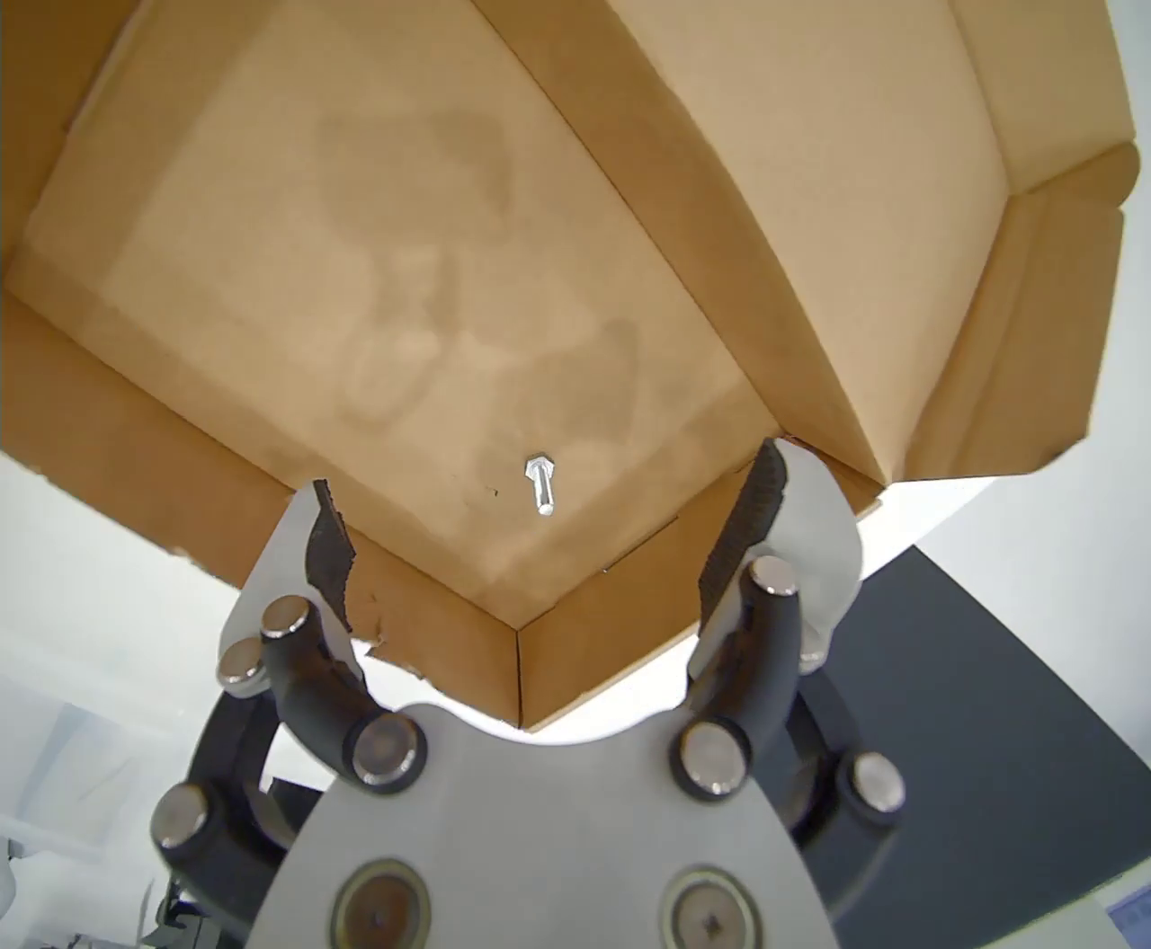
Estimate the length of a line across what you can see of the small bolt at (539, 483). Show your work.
Physical span ≈ 3.1 cm
Endpoints: (539, 453), (539, 515)
Apparent span = 515 - 453 = 62 px
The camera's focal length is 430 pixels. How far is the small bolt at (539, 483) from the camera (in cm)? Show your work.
Distance = focal length * physical span / apparent span = 430 * 3.1 / 62 = 21.5 cm
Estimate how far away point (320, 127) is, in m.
0.15
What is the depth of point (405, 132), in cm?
15.0
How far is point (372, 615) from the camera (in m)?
0.20
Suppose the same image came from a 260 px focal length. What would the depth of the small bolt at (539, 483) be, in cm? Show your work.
Distance = focal length * physical span / apparent span = 260 * 3.1 / 62 = 13.0 cm
